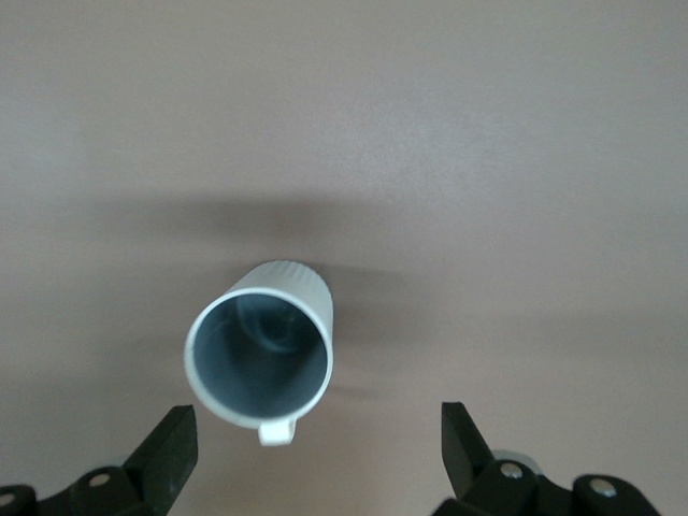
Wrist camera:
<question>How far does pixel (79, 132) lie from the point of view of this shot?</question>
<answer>Approximately 30.6 centimetres</answer>
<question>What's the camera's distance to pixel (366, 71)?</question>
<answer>Approximately 29.5 centimetres</answer>
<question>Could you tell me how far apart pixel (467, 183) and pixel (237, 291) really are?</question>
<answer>Approximately 18.5 centimetres</answer>
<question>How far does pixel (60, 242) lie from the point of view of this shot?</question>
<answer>Approximately 32.2 centimetres</answer>
